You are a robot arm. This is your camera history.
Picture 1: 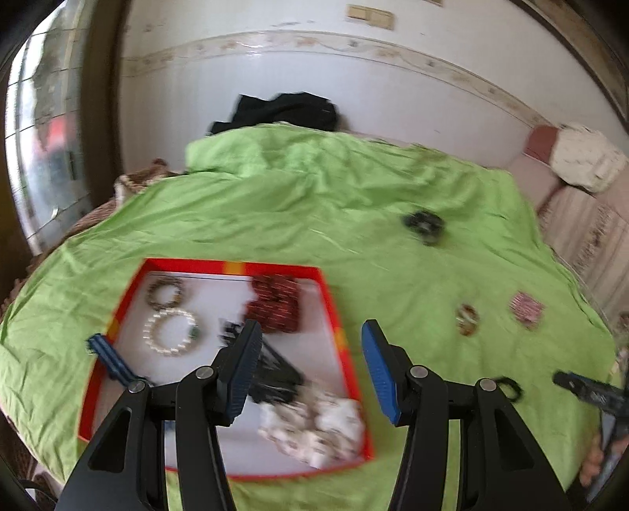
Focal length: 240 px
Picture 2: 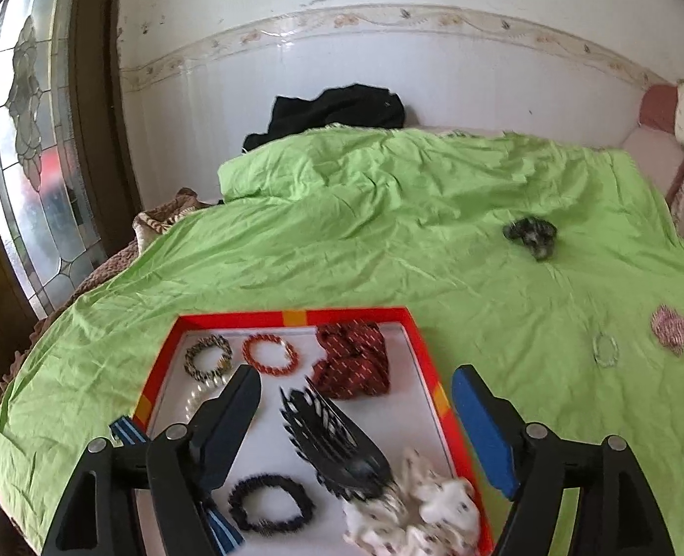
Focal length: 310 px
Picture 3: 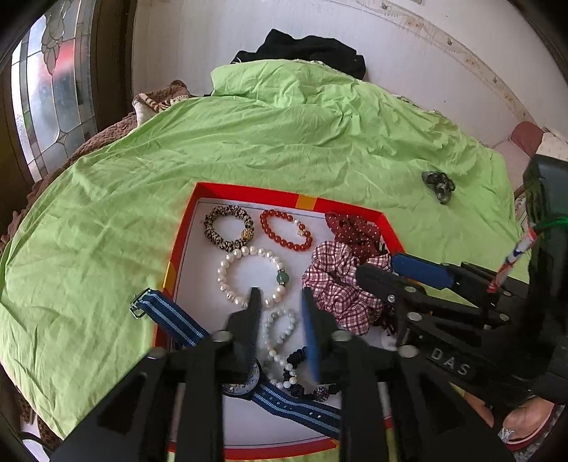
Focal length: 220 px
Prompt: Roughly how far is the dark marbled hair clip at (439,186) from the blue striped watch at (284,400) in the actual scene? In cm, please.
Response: 55.5

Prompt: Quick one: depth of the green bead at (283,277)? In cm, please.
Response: 20.5

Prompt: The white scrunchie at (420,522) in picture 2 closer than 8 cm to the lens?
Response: No.

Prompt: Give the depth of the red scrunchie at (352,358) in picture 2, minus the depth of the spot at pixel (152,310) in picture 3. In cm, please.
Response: 13.7

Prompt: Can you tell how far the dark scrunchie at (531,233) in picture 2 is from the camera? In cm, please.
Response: 44.2

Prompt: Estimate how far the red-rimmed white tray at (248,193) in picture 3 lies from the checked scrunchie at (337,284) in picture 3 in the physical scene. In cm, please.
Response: 15.1

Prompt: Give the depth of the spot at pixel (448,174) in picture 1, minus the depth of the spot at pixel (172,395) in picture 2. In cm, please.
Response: 33.4

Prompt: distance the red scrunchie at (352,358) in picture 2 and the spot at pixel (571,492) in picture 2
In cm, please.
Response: 23.1

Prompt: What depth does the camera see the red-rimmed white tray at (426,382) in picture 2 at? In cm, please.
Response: 26.2

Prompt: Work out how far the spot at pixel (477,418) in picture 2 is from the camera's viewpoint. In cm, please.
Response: 8.3

